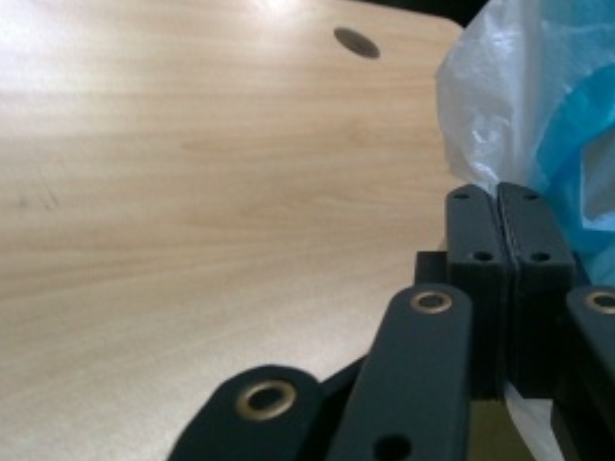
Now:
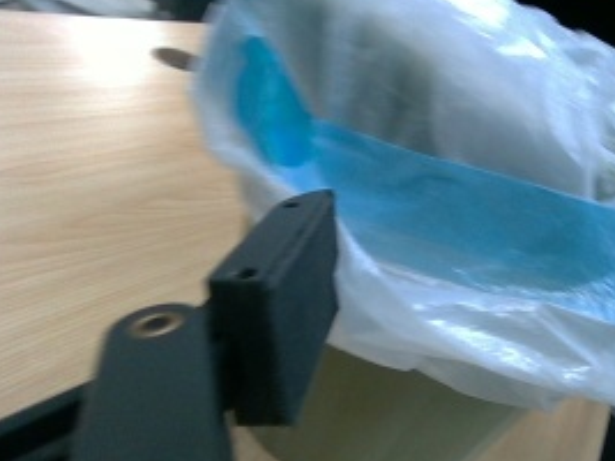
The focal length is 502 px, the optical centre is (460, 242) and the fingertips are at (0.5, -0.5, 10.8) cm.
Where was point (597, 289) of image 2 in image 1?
out of view
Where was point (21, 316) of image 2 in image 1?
[192, 309]
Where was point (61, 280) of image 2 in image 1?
[229, 274]
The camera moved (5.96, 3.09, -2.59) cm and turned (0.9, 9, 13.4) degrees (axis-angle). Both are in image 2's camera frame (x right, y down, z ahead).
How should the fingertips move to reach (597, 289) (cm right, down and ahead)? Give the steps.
In image 1: out of view, so can't triangulate
Depth ≈ 13.7 cm
Right of the camera = (x − centre x) × depth ÷ focal length = (597 − 460) × 13.7 ÷ 502 = 3.7 cm
Down from the camera = (y − centre y) × depth ÷ focal length = (289 − 242) × 13.7 ÷ 502 = 1.3 cm
Offset = (right, down, depth) − fingertips = (3.7, 1.3, 13.7) − (0.5, -0.5, 10.8) = (3.2, 1.8, 2.9) cm
If I closed now, would that point be between the fingertips? no
